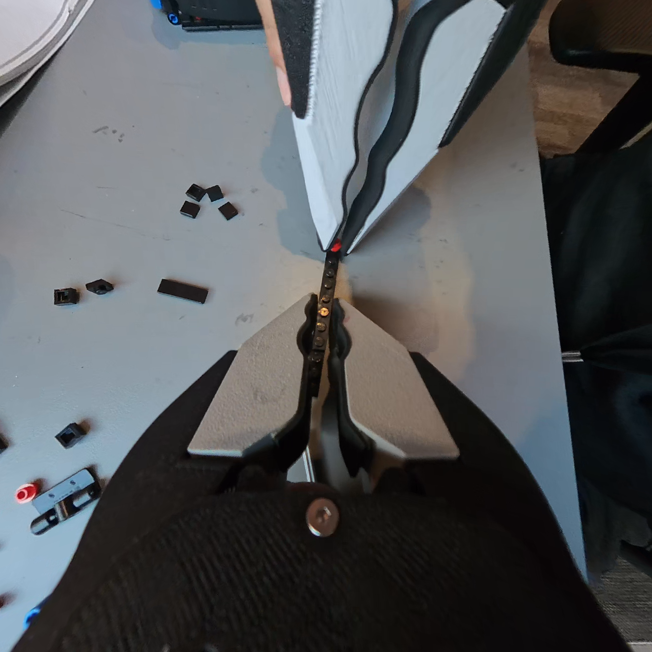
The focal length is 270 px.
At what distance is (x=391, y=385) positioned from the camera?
8.2cm

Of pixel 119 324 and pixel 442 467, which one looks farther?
pixel 119 324

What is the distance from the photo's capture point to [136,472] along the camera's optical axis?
0.060 meters

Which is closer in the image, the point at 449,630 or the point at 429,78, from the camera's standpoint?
the point at 449,630

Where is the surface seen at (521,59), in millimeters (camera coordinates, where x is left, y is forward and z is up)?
(-149, 209, 203)

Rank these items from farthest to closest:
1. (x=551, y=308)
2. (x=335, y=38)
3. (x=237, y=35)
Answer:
(x=237, y=35) > (x=551, y=308) > (x=335, y=38)

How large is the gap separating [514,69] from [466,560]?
0.306 m

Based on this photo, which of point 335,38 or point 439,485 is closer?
point 439,485

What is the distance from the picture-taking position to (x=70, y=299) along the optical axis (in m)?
0.136

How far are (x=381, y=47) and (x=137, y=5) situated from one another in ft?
0.700

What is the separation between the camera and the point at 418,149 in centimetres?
11.5

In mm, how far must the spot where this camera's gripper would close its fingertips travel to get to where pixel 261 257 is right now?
44

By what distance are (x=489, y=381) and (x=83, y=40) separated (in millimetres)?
326

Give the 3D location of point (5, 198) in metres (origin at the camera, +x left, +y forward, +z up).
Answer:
(0.173, 0.148, 0.069)

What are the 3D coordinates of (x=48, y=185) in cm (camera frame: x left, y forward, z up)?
(15.4, 15.2, 7.8)

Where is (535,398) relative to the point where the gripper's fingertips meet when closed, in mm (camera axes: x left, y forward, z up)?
(-118, 2, -56)

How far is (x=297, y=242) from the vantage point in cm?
16.0

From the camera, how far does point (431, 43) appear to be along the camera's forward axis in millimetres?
90

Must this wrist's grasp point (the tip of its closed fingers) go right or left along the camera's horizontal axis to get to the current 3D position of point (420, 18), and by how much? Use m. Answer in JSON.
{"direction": "right", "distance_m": 0.031}

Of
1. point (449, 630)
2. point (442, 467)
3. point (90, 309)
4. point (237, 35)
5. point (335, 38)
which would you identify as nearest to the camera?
point (449, 630)

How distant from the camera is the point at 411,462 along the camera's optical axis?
0.206 feet

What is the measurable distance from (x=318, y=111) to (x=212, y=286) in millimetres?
96

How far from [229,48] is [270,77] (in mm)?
35

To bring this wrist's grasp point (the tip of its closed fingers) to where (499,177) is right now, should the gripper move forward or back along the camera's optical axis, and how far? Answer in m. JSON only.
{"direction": "forward", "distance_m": 0.032}

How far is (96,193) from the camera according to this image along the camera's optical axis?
0.154 m

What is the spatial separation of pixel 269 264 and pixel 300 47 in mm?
91

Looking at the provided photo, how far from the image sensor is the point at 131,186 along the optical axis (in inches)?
6.18
